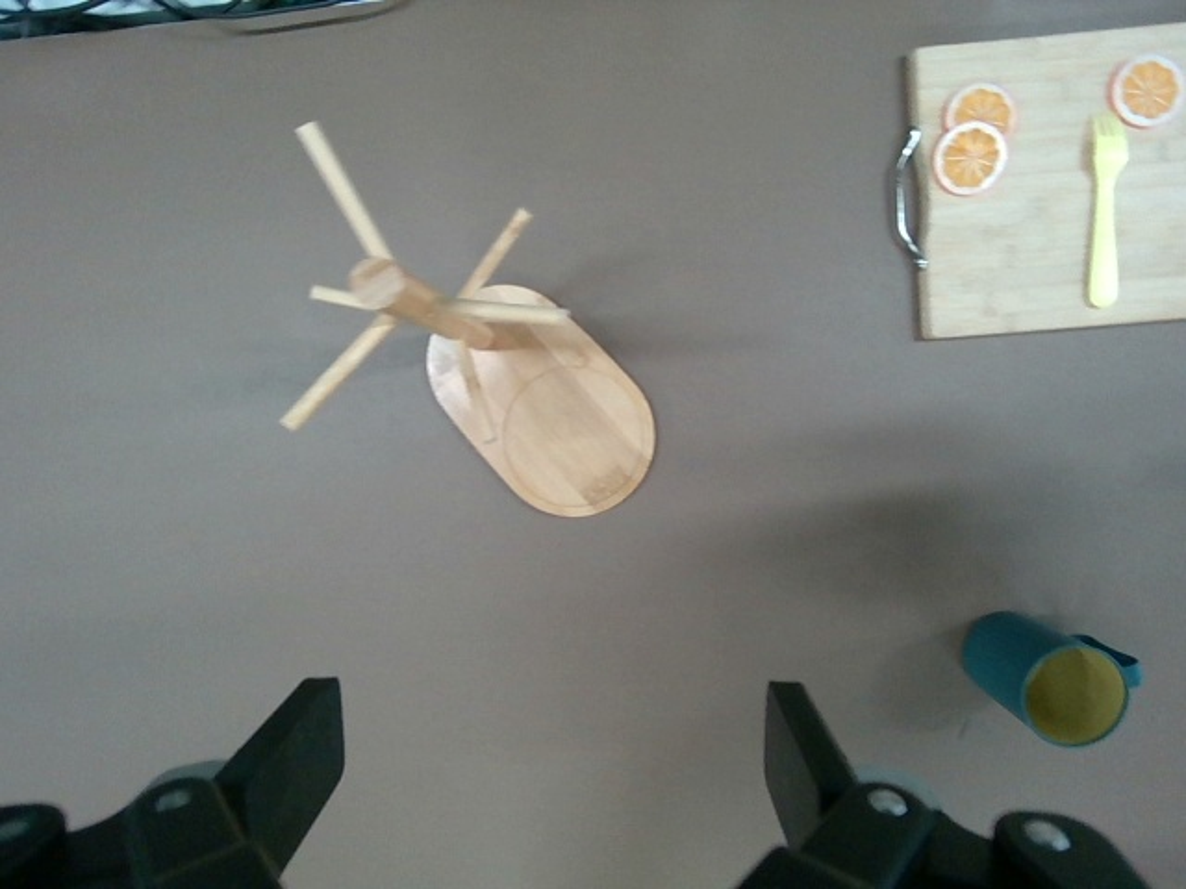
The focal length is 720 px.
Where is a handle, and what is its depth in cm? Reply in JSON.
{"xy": [916, 134], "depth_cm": 59.2}
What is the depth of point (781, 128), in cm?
60.5
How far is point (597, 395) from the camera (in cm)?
60.9
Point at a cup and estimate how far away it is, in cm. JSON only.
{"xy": [1064, 684], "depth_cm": 59.3}
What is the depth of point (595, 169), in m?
0.61
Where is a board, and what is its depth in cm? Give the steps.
Location: (1007, 249)
Edge pixels: (1045, 38), (1060, 328)
Apparent size = √((1060 − 1045)² + (328 − 38)²) = 290 px
True size ≈ 23.7 cm
Depth = focal length × true size ÷ apparent size = 720 × 23.7 ÷ 290 = 58.8 cm
